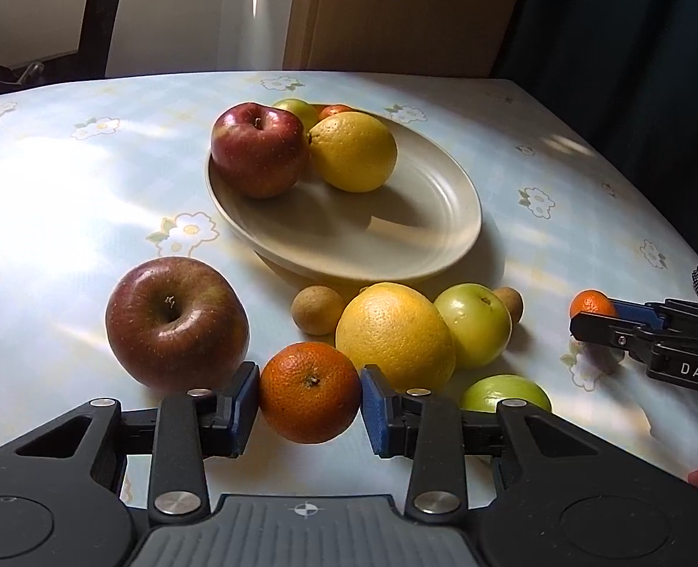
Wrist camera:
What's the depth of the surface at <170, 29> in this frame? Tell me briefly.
The surface at <170, 29> has a depth from the camera of 89.6 centimeters.
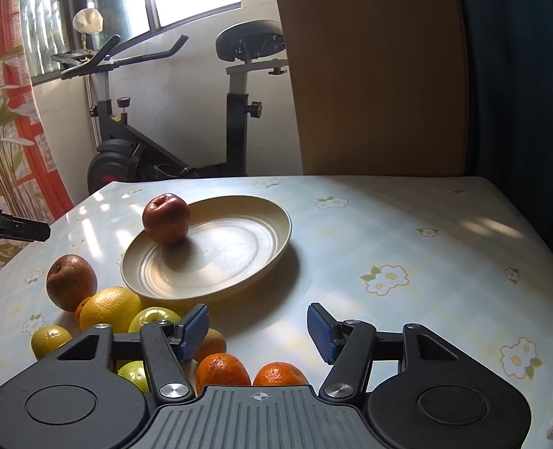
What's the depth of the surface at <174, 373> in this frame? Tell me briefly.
The surface at <174, 373> has a depth from the camera of 6.1 centimeters.
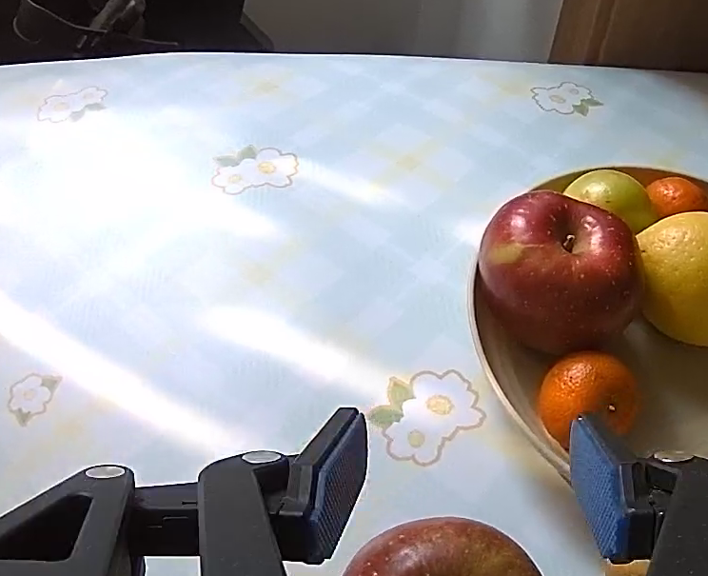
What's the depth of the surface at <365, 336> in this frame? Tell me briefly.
The surface at <365, 336> has a depth from the camera of 30.5 centimeters.
